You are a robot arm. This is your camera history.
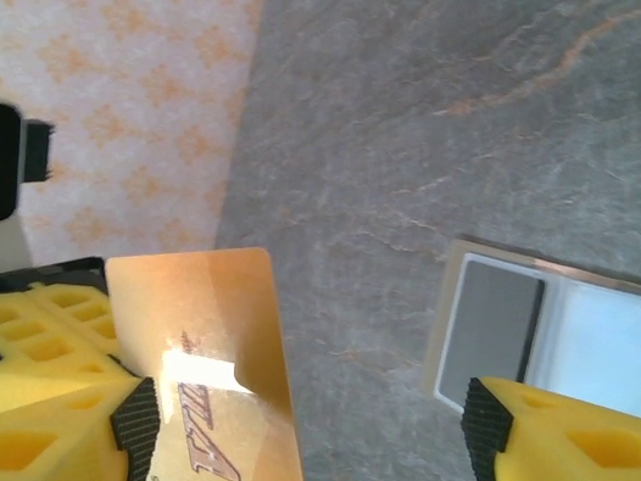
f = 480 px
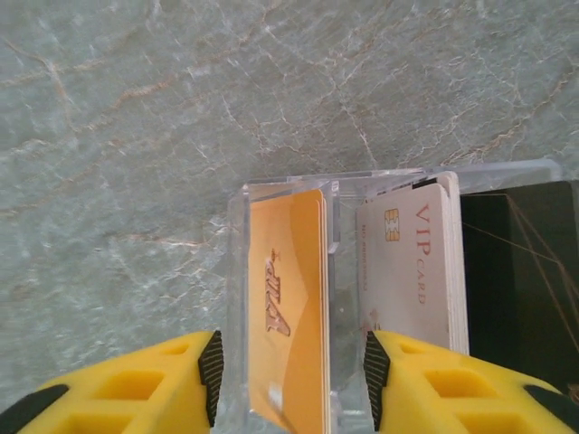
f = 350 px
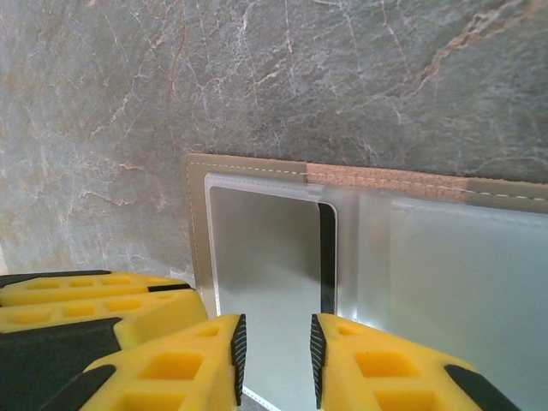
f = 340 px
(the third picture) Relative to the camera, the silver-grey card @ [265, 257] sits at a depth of 127 mm.
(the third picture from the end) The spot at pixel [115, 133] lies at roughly 626 mm from the camera.
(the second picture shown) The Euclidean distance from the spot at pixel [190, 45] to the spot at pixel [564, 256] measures 190 mm.
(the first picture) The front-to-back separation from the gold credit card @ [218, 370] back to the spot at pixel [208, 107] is 579 mm.
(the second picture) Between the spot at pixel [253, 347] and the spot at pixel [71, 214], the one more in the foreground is the spot at pixel [253, 347].
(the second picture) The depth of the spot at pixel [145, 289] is 176 mm.
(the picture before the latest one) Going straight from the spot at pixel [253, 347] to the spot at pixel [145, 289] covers 72 mm.
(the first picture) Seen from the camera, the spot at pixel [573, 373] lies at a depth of 237 mm.
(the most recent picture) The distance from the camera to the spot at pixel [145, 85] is 148 mm.
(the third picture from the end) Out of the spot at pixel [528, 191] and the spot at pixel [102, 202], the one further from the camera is the spot at pixel [102, 202].
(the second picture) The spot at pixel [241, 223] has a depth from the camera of 176 mm.
